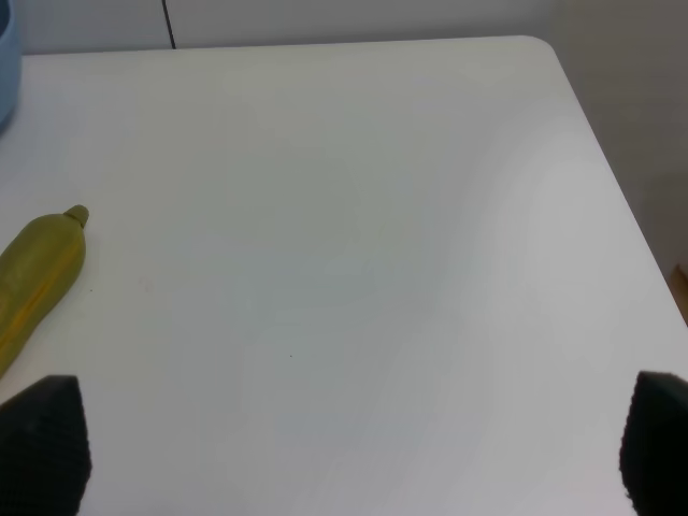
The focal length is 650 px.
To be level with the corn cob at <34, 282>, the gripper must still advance 31.8 centimetres.
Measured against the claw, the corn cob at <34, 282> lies left.
